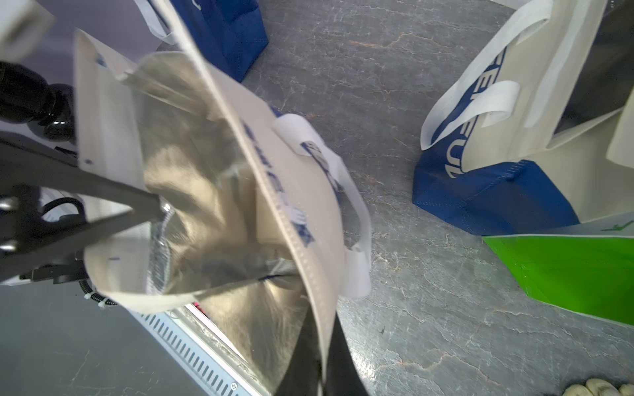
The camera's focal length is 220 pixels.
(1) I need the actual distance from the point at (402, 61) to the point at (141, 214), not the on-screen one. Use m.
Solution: about 0.475 meters
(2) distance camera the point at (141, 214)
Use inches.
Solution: about 5.7 inches
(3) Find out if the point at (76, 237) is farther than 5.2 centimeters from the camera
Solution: yes
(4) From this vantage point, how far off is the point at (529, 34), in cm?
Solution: about 19.5 centimeters
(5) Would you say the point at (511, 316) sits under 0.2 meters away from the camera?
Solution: no
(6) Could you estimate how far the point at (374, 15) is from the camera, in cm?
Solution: about 46.2 centimeters
